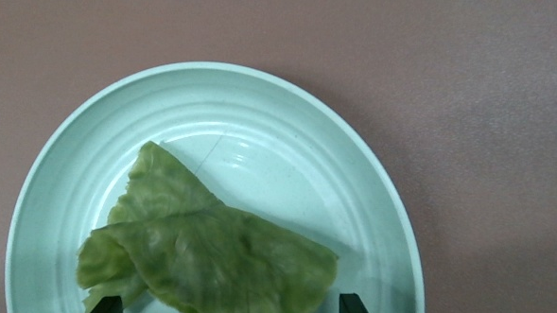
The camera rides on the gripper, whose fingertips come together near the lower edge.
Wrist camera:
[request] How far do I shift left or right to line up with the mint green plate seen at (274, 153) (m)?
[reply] Right by 0.019 meters
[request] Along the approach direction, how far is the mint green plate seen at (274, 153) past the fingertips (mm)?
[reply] 15 millimeters
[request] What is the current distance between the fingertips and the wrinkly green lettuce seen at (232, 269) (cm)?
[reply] 2.4 centimeters
